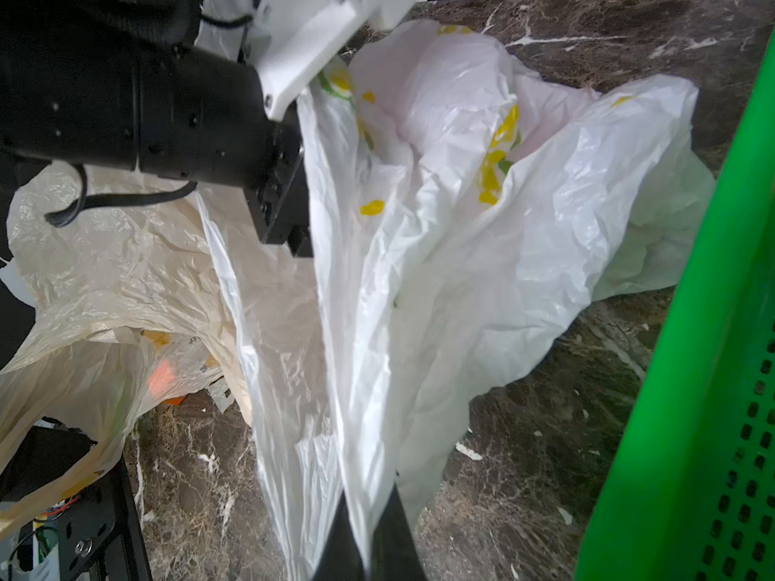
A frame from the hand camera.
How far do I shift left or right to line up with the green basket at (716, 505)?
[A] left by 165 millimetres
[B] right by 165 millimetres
B

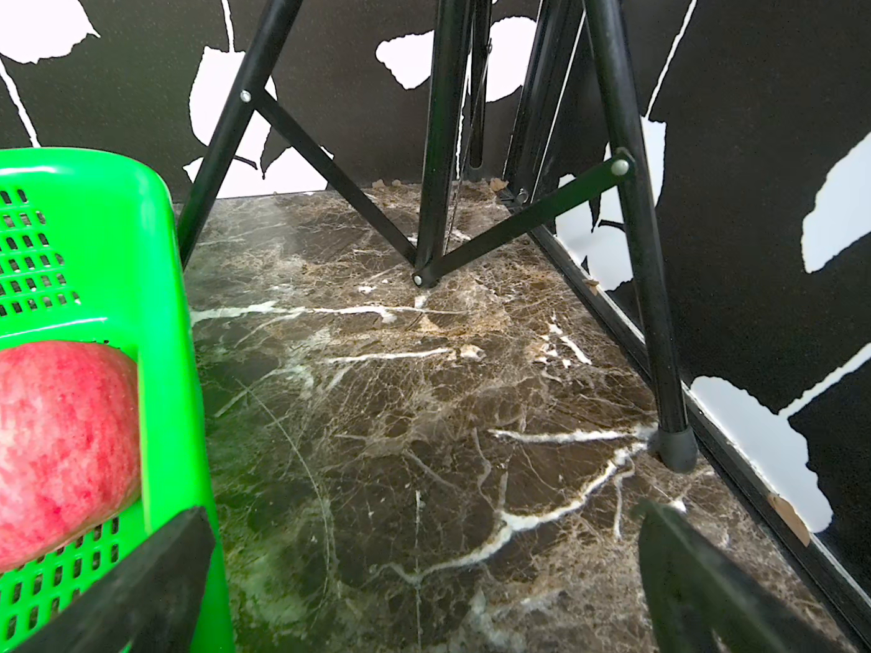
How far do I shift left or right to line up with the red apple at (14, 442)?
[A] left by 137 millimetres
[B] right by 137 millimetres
A

